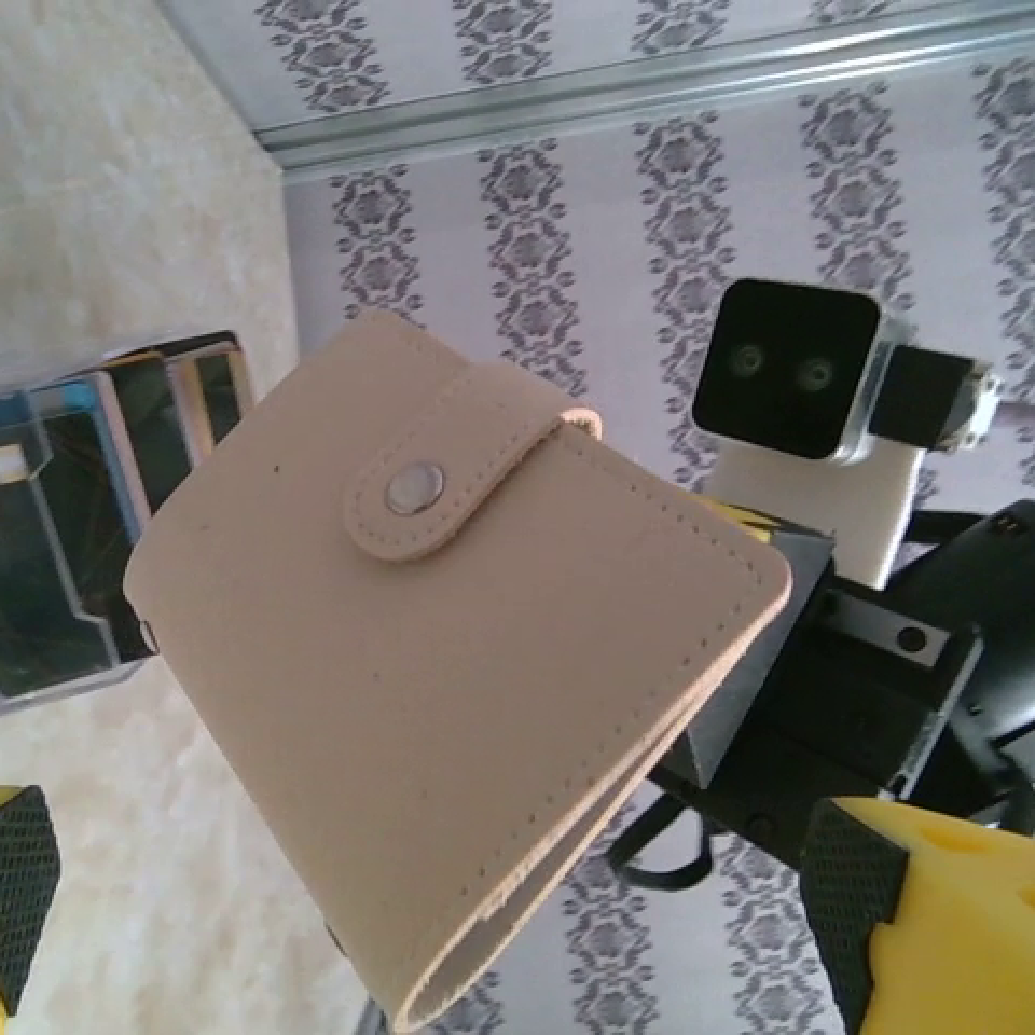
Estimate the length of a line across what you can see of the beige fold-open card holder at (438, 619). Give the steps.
Physical size ≈ 8.1 cm
Opposite edges: (263, 813), (590, 412)
Size in pixels = √((590 - 263)² + (813 - 412)²) = 517 px
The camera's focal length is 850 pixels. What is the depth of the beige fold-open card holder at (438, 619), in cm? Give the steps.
Depth = focal length × physical size / size in pixels = 850 × 8.1 / 517 = 13.3 cm
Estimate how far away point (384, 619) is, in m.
0.129
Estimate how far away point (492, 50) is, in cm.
65.6
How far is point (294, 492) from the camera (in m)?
0.146
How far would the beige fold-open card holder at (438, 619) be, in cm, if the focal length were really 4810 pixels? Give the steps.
Depth = focal length × physical size / size in pixels = 4810 × 8.1 / 517 = 75.4 cm
